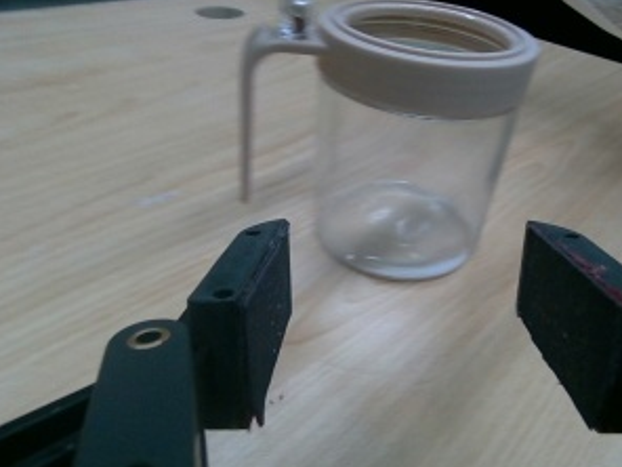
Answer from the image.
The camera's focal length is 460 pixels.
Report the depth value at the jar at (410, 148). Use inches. Estimated at 6.0 inches.
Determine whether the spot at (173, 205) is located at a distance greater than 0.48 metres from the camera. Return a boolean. False
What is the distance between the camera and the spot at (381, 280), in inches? I'd say 7.6 inches.
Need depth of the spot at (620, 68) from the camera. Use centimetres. Somewhere near 43.0 centimetres.
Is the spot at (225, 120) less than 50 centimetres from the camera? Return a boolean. True
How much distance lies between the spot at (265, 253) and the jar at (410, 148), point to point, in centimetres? Looks like 8.5 centimetres.
